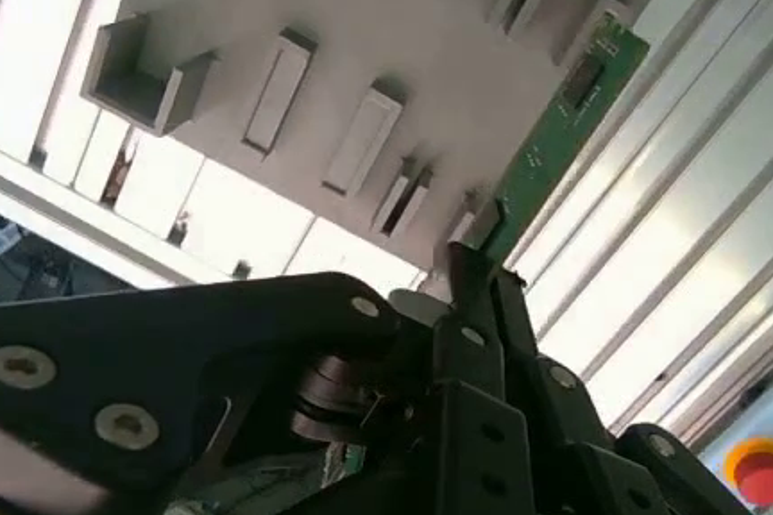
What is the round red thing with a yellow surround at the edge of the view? It looks like an emergency stop button.
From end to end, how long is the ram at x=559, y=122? 57 millimeters
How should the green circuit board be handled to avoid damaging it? Hold it gently by its edges and avoid bending it or touching its chips and contacts.
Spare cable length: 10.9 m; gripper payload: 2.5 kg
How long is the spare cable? The spare cable is 10.9 m long.
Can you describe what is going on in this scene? A black mechanical gripper is at the end of a narrow green circuit board, next to a grey panel fitted with several slots and holders. Pale, ridged metal strips lie behind the panel, and a red and yellow button is off to one side.
